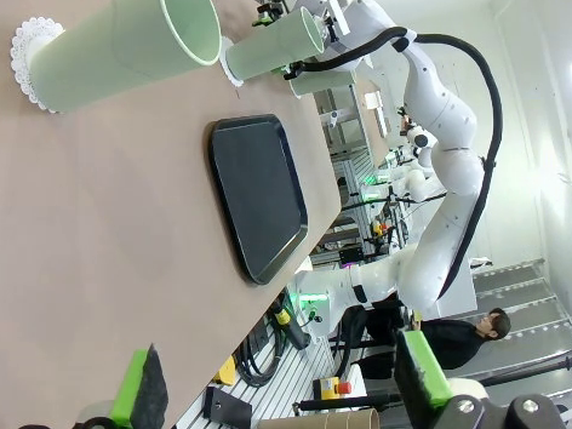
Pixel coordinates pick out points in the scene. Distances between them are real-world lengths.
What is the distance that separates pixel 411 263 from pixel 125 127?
2.663 ft

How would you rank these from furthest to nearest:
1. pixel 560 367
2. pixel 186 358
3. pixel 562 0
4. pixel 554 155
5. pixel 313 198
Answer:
pixel 554 155 > pixel 560 367 > pixel 562 0 > pixel 313 198 > pixel 186 358

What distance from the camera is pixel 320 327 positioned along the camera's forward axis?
1.207 m

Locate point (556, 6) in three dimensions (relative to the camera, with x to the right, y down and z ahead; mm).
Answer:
(2405, -1804, 3054)

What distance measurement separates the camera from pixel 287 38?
69.4 centimetres

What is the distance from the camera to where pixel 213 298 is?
21.83 inches

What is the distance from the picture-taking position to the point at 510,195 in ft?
15.654

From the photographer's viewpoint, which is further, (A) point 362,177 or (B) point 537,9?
(B) point 537,9

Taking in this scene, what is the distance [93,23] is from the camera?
291mm

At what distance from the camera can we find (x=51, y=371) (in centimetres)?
30.3

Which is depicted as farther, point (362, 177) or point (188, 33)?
point (362, 177)

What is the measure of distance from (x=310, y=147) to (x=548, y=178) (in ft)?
13.999

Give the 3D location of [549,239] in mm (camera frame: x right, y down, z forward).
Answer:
(3112, 328, 4558)

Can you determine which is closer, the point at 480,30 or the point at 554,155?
the point at 554,155

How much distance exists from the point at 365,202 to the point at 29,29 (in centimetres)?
245.0

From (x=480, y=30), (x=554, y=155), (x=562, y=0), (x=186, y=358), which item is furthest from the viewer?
(x=480, y=30)

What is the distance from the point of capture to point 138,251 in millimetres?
438

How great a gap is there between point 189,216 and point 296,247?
0.332 meters

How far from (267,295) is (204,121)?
11.49 inches

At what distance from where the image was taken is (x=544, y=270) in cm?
484.8

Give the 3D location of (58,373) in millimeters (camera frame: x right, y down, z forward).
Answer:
(-184, 131, 309)

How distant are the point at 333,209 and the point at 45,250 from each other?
95.2 cm

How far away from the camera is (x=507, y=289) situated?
4.851m
